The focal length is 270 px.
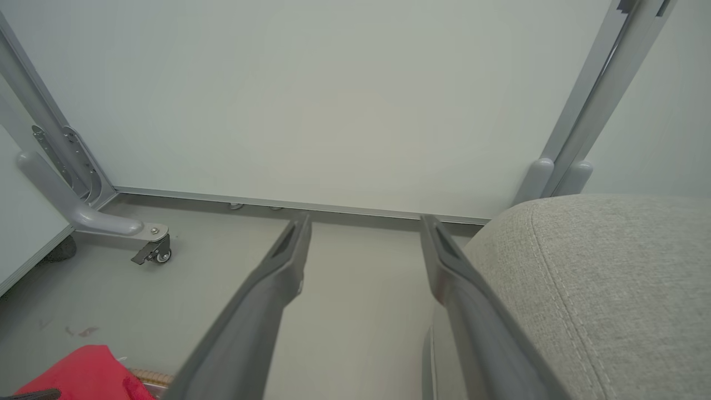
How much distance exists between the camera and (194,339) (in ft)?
1.512

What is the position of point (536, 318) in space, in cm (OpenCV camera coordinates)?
(12.1, 8.0, 17.9)

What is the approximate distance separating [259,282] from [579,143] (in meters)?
0.561

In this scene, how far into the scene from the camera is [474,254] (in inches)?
10.99

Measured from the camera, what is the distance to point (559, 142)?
1.494ft

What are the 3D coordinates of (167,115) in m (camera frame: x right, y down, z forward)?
(-0.358, -0.159, 0.512)

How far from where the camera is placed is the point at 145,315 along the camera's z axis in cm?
49.3

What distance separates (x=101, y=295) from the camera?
0.521m

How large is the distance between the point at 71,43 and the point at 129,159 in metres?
0.236

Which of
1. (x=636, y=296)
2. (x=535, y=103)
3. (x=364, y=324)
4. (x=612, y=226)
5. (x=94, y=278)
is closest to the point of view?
(x=636, y=296)

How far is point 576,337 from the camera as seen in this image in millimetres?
156

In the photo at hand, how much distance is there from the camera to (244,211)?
704 mm

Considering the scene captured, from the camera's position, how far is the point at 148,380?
285 millimetres

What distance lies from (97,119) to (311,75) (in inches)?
18.46

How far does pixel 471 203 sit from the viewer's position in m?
0.560

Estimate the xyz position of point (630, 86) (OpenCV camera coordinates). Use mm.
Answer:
(407, -167, 383)

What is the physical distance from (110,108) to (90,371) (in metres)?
0.476

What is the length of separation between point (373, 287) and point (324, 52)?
16.74 inches

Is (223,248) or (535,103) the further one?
(223,248)

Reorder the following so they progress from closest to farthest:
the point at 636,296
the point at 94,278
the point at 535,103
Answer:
the point at 636,296
the point at 535,103
the point at 94,278

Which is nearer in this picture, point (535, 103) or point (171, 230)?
point (535, 103)

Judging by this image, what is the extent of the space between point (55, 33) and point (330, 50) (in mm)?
479
